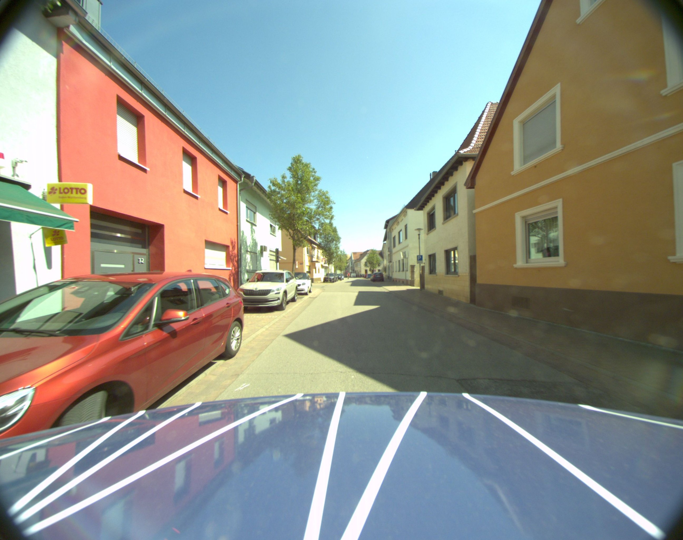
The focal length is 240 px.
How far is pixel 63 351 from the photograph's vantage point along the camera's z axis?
2141mm

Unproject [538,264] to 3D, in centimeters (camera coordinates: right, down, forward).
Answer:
(618, -25, 757)

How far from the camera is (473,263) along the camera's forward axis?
10.7 metres

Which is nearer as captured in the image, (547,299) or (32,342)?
(32,342)

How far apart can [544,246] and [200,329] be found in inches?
351

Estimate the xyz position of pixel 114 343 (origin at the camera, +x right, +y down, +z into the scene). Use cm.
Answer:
(-211, 66, 222)

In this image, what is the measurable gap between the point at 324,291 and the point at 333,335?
12.1m

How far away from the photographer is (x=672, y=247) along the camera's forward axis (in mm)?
4325

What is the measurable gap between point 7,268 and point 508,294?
12270 mm

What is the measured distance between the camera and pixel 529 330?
7212 mm

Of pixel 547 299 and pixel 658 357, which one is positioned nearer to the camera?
pixel 658 357

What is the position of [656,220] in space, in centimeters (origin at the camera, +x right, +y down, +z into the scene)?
(594, -98, 454)

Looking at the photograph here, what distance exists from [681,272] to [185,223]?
12862mm

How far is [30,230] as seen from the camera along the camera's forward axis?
12.0 ft

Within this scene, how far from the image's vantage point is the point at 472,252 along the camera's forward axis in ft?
35.1

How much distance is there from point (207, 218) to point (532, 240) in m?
12.1

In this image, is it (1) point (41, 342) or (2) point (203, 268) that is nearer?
(1) point (41, 342)

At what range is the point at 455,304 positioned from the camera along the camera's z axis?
12.2m

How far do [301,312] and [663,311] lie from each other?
982cm

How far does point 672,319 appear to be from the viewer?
4.30 metres

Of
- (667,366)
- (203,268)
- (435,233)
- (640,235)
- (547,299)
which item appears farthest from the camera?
(435,233)

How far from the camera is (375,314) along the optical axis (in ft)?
44.6

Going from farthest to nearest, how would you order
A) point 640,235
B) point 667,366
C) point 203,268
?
point 203,268 → point 640,235 → point 667,366
